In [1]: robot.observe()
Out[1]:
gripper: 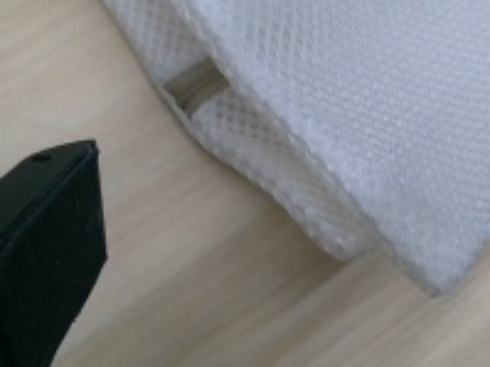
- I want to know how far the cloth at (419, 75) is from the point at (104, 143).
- Somewhere around 11.1 centimeters.
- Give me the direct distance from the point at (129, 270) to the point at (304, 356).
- 6.1 centimeters or so.
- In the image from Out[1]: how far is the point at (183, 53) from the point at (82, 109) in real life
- Close to 3.9 centimeters.
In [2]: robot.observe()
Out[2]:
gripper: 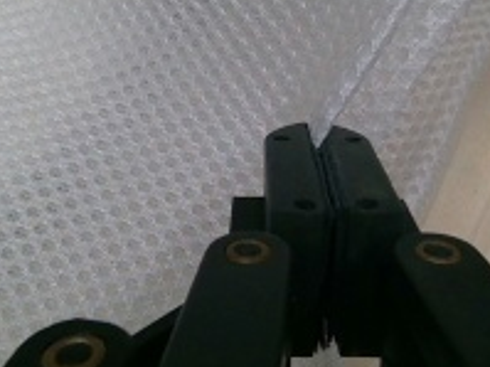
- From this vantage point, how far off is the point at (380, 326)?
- Somewhere near 8.1 centimeters.
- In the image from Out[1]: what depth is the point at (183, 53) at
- 18.7 centimeters, roughly.
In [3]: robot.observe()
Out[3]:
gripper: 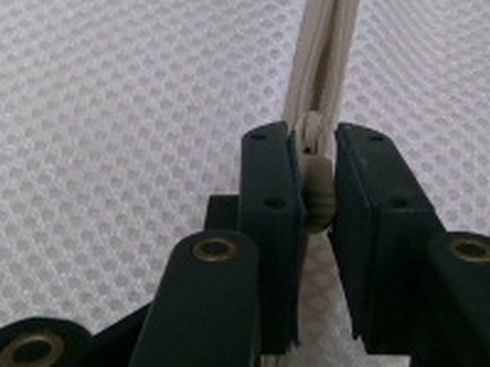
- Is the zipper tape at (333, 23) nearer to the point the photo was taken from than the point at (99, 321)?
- no
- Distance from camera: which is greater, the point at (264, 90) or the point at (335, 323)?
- The point at (264, 90).
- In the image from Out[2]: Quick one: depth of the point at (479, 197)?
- 13.8 centimeters.
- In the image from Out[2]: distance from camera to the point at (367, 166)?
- I'd say 9.2 centimeters.
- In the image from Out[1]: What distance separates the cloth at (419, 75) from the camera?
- 18.4 centimeters from the camera.
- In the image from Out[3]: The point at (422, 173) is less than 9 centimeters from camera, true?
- no
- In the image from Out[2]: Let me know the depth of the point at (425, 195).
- It's 13.0 centimeters away.
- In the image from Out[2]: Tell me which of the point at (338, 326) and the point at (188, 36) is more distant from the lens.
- The point at (188, 36) is the farther one.
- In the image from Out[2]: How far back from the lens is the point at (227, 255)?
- I'd say 7.6 centimeters.
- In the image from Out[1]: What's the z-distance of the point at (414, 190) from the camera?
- About 16.6 centimeters from the camera.
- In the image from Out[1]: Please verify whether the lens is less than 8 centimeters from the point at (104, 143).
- no
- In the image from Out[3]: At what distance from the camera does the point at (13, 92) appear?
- Estimated at 13.5 centimeters.
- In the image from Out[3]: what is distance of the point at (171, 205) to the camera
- Roughly 12.5 centimeters.
